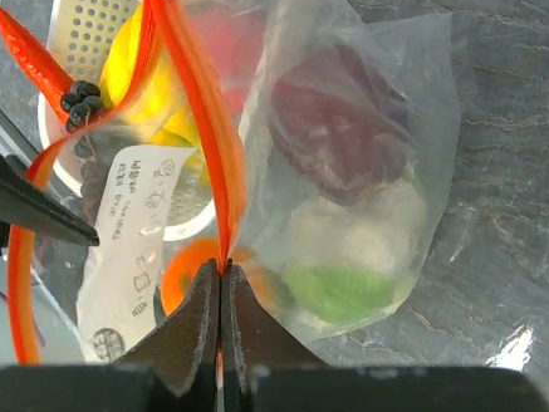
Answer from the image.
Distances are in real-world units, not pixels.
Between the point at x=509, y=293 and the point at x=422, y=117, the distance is 13.2cm.
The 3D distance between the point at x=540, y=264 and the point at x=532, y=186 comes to 5.1cm.
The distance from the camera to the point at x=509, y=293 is 34.2cm.
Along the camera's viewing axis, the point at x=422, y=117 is 34.9cm out.
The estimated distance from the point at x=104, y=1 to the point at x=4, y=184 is 34.9cm.
